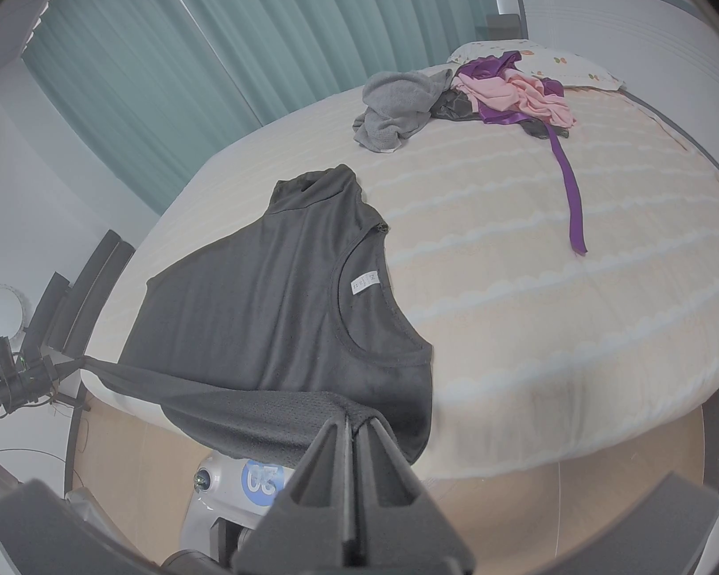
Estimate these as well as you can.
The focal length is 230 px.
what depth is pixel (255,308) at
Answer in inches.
Roughly 11.0 in.
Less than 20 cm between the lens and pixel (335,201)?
No.
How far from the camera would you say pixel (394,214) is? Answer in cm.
Roughly 30.0 cm.
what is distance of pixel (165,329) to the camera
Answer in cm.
Roughly 32.5 cm.
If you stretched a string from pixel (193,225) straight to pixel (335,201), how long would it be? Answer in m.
Roughly 0.493 m.
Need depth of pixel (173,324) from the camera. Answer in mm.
Roughly 326 mm.
